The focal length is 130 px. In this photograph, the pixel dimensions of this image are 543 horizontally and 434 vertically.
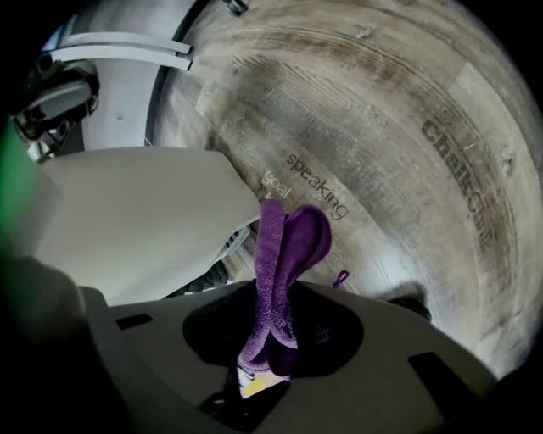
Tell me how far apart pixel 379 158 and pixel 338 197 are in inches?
2.76

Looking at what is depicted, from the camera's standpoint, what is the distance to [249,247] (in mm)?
302

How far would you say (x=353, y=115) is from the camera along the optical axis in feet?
0.39

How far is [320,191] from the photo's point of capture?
17.1cm

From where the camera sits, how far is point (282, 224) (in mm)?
100

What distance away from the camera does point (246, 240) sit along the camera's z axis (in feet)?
0.98

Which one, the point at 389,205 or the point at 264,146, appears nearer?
the point at 389,205

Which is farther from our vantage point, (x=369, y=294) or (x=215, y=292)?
(x=369, y=294)

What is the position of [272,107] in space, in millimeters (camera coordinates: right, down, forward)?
(-1, -184, 174)

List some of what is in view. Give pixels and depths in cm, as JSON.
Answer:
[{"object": "purple cloth", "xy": [285, 247], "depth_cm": 9.8}]

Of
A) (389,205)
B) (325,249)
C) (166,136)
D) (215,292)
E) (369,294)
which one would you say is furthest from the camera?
(166,136)

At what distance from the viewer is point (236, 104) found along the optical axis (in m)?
0.22

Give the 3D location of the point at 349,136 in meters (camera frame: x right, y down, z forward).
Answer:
(0.094, -0.100, 0.130)

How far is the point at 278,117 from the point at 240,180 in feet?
0.43

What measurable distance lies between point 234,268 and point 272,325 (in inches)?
12.85

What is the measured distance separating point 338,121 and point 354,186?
8.7 centimetres

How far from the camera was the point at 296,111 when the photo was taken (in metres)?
0.16

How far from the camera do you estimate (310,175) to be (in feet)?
0.57
